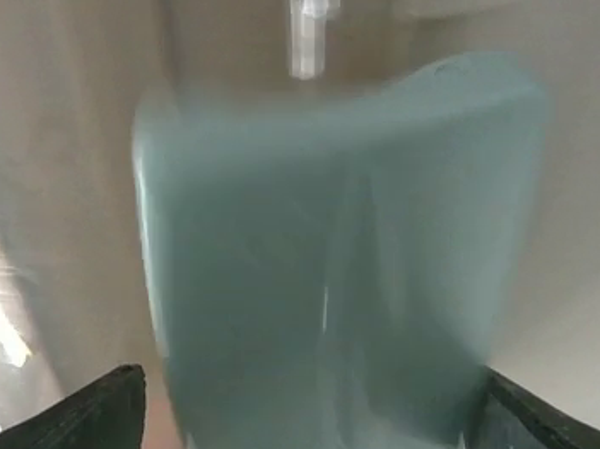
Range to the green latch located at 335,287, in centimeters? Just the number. 10.9
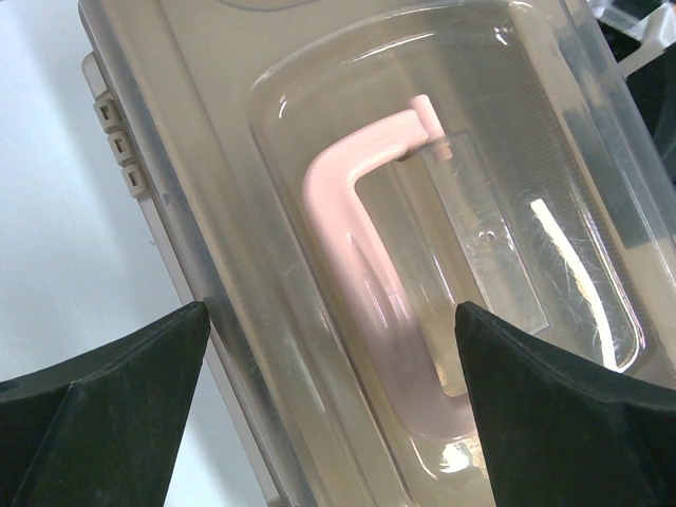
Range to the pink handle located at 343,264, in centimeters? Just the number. 13.1
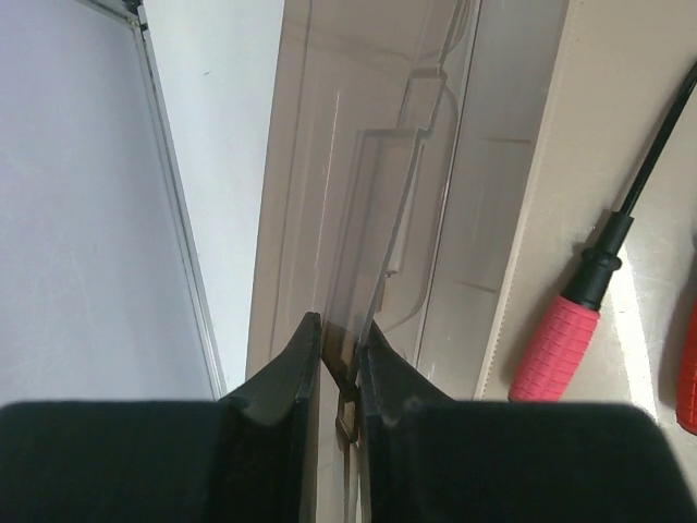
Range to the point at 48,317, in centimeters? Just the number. 40.2
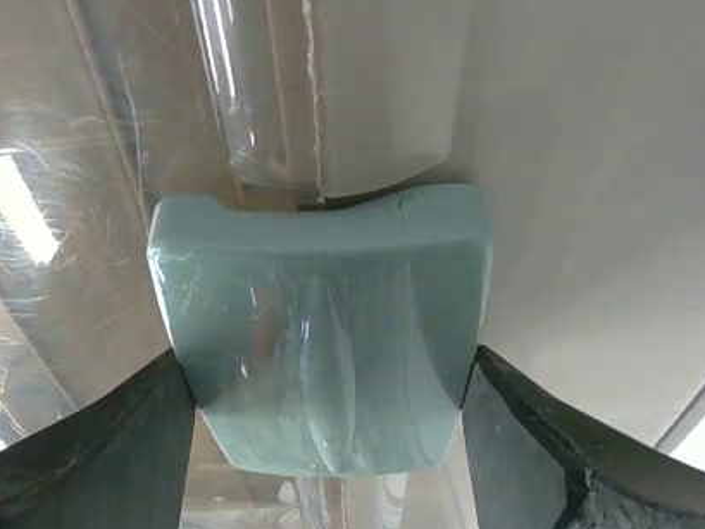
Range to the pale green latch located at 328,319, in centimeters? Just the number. 11.8
